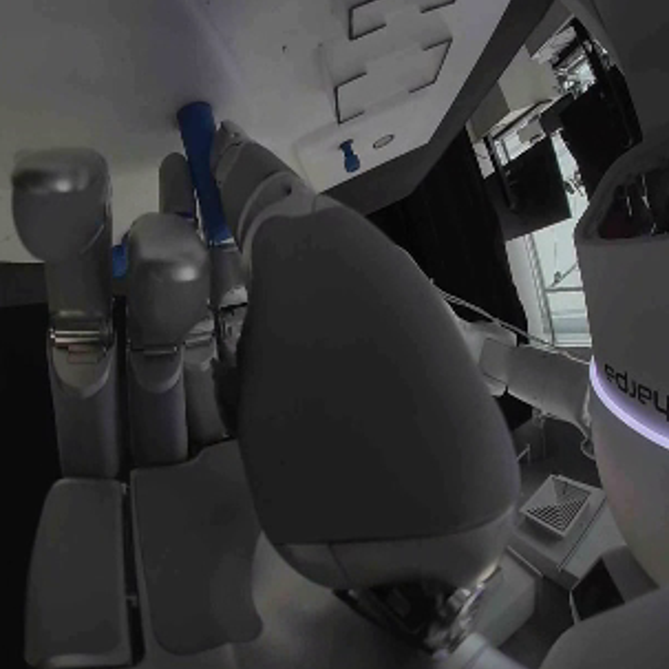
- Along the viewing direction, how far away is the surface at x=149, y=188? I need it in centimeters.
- around 14.4 cm
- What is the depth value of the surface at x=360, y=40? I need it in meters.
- around 0.104 m
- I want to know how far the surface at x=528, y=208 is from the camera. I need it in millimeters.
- around 1350 mm
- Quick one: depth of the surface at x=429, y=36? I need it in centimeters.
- around 11.2 cm
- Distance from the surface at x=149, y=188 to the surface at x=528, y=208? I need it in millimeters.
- around 1719 mm
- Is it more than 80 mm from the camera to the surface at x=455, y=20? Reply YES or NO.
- YES
